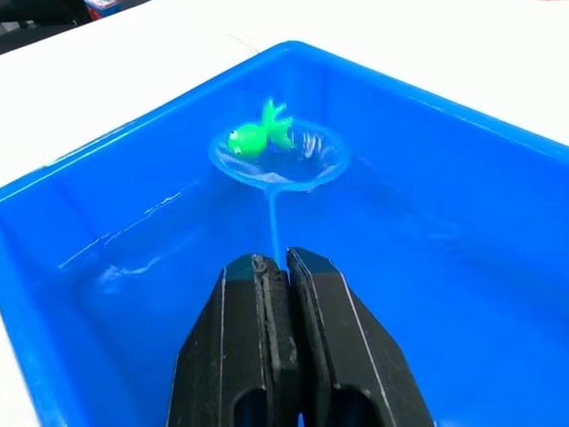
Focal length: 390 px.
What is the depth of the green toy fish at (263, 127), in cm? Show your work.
Actual size ≈ 4.0 cm
Endpoints: (228, 138), (291, 120)
Size in the image = √((291 − 228)² + (138 − 120)²) = 66 px
Depth = focal length × actual size ÷ size in the image = 390 × 4.0 ÷ 66 = 23.6 cm
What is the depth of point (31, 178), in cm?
19.0
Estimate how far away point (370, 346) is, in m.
0.061
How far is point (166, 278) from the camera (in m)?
0.216
